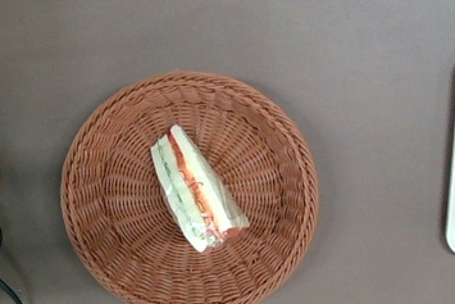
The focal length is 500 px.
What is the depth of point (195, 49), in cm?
58.3
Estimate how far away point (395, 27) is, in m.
0.584
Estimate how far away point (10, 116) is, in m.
0.593
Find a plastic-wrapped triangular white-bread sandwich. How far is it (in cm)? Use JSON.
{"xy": [209, 217], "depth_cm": 49.8}
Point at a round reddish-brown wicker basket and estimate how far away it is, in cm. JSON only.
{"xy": [127, 239], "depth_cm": 61.7}
